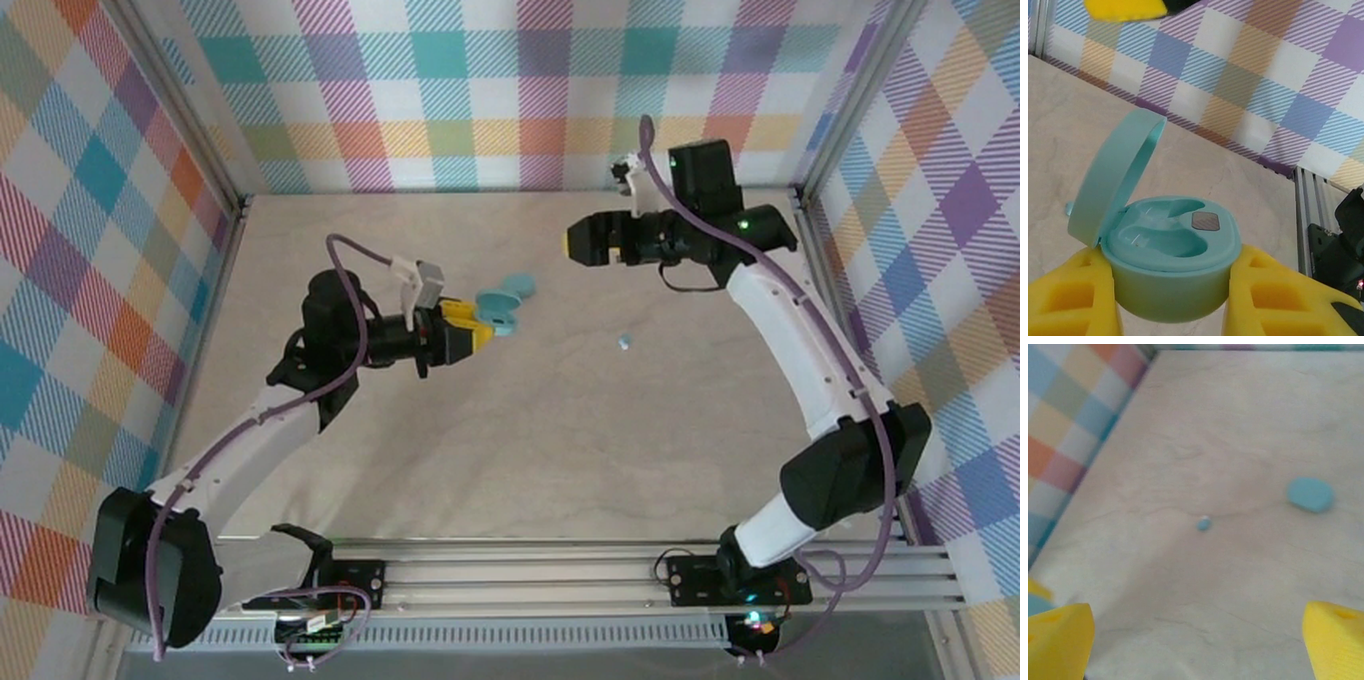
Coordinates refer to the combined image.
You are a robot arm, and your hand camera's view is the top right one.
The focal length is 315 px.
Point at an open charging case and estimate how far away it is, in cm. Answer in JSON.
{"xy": [1172, 277], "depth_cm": 7.0}
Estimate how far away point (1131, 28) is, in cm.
74.8
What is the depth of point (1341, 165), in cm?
74.6
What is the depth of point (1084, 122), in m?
0.62
